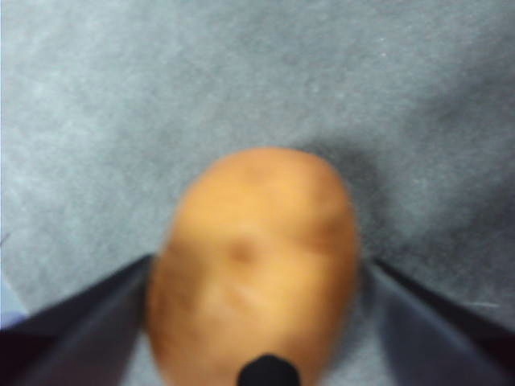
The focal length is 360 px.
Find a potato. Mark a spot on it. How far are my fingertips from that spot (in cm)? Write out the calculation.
Where the fingertips would meet: at (263, 261), depth: about 13.4 cm
Potato: at (253, 275), depth: about 8.6 cm
Ahead = object depth - fingertip depth = 8.6 - 13.4 = -4.8 cm
Right of the fingertips: about -0.2 cm
Down from the fingertips: about -0.6 cm
Total distance = sqrt(ahead^2 + right^2 + down^2) = sqrt((-4.8)^2 + (-0.2)^2 + (-0.6)^2) = 4.8 cm
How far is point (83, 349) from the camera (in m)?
0.082
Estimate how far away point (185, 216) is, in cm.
9.8
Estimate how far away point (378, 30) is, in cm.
13.3
